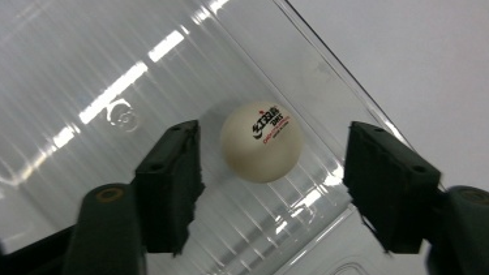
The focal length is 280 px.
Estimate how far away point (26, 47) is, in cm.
15.8
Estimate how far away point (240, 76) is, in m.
0.16
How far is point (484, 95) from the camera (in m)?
0.17
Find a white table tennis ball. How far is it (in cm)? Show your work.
Location: (262, 137)
Endpoints: (221, 142), (301, 142)
Size in the image = 301 - 221 = 80 px
True size: about 4.0 cm
Distance from the camera = focal length * true size / size in the image = 280 * 4.0 / 80 = 14.0 cm
